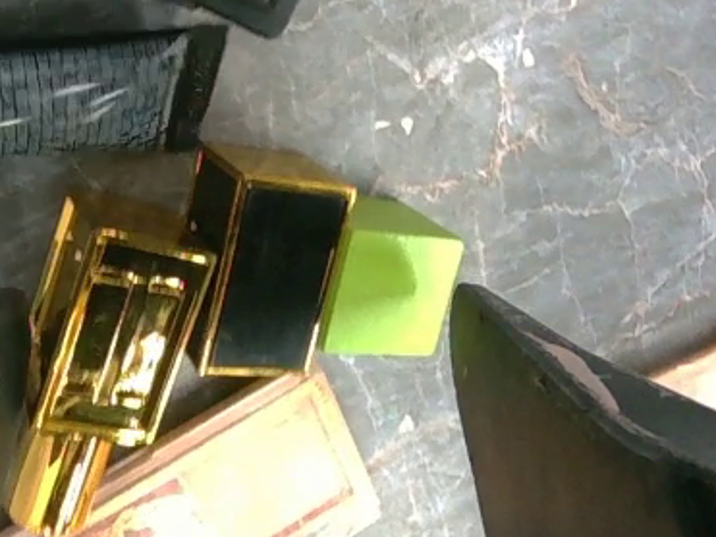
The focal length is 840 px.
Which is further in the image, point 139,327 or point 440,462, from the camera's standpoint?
point 440,462

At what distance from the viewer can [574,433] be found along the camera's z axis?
98 millimetres

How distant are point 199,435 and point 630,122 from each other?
12.2 centimetres

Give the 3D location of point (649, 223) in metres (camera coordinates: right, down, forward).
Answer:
(0.072, -0.012, 0.220)

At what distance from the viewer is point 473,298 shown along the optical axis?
5.49 inches

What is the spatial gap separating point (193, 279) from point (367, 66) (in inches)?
2.25

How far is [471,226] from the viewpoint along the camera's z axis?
19.3 centimetres

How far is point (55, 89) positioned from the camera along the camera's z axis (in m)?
0.120

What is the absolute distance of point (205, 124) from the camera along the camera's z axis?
0.153 m

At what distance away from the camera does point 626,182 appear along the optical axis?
0.690 ft

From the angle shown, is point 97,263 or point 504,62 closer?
point 97,263

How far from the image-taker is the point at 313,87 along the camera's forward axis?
16.1 cm

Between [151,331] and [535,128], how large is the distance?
9.9 centimetres

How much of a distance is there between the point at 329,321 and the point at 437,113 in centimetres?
5.3

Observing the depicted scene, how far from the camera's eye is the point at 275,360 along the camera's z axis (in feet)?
0.495

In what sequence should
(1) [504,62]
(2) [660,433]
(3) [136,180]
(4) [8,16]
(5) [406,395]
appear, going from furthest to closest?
(5) [406,395], (1) [504,62], (3) [136,180], (4) [8,16], (2) [660,433]

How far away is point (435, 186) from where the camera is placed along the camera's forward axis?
0.602ft

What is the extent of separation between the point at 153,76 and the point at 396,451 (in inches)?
4.61

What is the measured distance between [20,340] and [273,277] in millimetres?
44

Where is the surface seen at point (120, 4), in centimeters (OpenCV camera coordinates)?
(-4.1, -4.5, 13.7)

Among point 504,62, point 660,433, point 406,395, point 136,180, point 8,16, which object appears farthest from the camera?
point 406,395

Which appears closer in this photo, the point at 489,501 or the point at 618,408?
the point at 618,408

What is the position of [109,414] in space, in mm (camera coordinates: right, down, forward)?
(-43, 25, 142)
